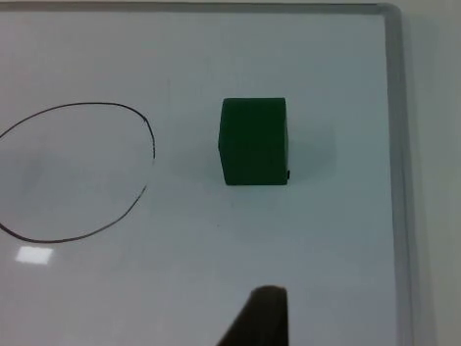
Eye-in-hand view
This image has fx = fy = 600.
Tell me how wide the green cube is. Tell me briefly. About 5.0 centimeters across.
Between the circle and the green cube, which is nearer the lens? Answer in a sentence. That would be the green cube.
